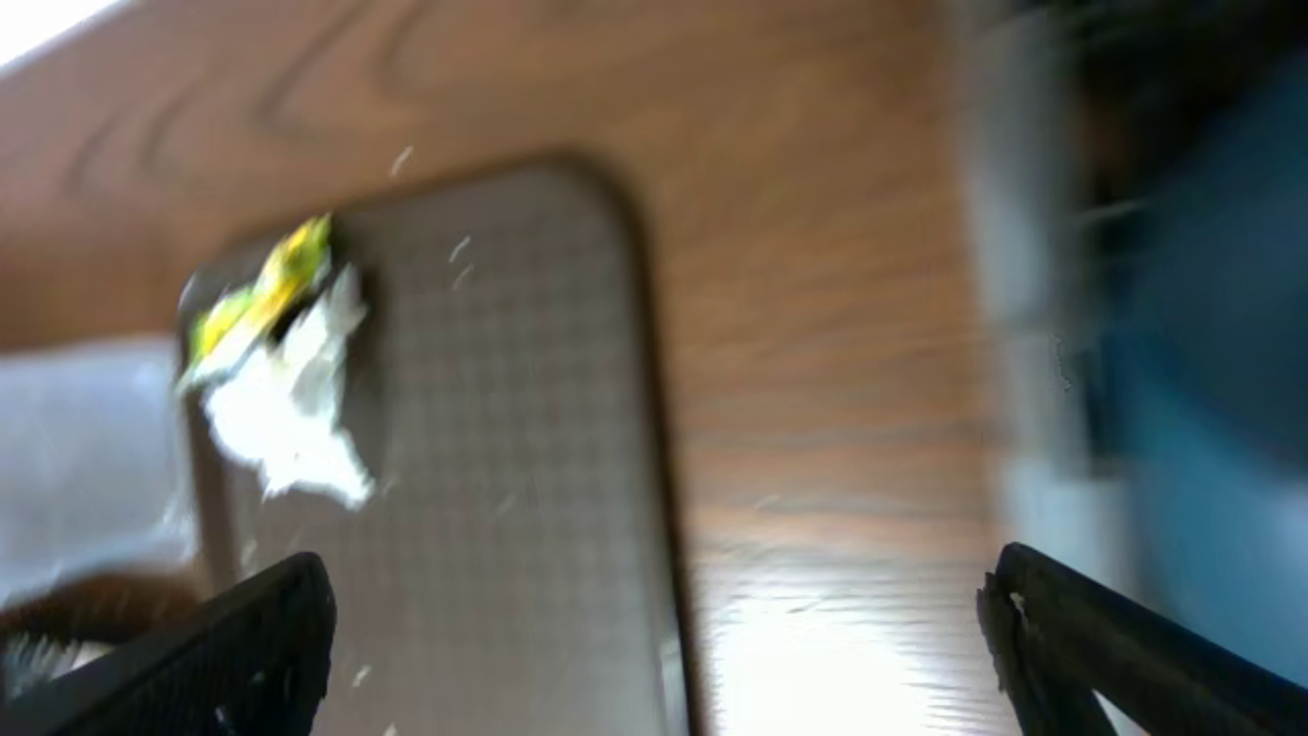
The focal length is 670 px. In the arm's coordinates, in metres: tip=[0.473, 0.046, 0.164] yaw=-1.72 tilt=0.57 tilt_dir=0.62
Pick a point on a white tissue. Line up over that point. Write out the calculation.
White tissue: pixel (274, 405)
Going straight down, the gripper lands at: (834, 446)
Offset right in the picture: about -0.272 m
Offset up in the picture: about 0.007 m
Picture right, in the arm's axes = (cos(yaw), sin(yaw)) = (cos(-1.72), sin(-1.72)) = (-0.149, -0.989)
Picture up, in the arm's axes = (-sin(yaw), cos(yaw)) = (0.989, -0.149)
Move = offset right * picture right + offset up * picture up = -0.272 * (-0.149, -0.989) + 0.007 * (0.989, -0.149) = (0.047, 0.268) m
Goal = tip + move = (0.473, 0.046) + (0.047, 0.268) = (0.520, 0.314) m
Distance to move = sqrt(0.047^2 + 0.268^2) = 0.272 m
Already lined up (within 0.02 m)? 0.272 >= 0.02, so no
